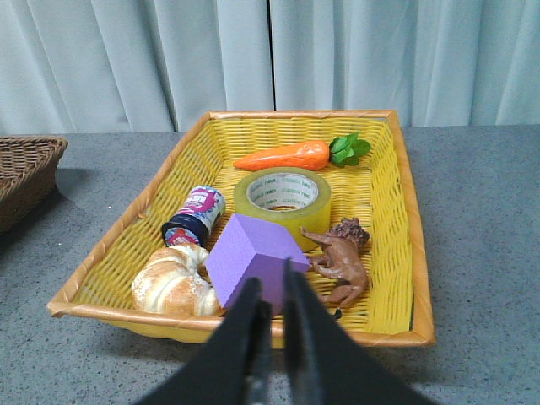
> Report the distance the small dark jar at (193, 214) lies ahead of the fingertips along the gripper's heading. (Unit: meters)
~0.310 m
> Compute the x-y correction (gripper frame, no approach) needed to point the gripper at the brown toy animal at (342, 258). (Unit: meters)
right: 0.066 m; down: 0.125 m
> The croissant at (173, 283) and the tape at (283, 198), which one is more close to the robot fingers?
the croissant
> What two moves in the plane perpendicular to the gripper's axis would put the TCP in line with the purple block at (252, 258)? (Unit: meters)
left: 0.016 m; down: 0.092 m
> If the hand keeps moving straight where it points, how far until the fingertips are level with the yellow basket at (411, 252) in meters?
~0.216 m
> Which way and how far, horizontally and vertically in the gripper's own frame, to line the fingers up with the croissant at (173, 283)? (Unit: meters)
left: 0.084 m; down: 0.125 m
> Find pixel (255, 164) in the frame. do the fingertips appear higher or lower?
lower
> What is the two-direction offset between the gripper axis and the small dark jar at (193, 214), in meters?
left: 0.085 m; down: 0.107 m
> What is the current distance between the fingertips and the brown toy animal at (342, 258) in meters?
~0.286 m
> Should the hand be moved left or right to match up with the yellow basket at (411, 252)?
right
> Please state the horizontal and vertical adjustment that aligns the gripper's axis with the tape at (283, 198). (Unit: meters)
right: 0.014 m; down: 0.118 m
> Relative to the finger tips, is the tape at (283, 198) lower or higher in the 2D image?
higher
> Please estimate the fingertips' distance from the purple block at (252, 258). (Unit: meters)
~0.212 m
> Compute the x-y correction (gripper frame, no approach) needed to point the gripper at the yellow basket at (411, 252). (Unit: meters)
right: 0.117 m; down: 0.101 m
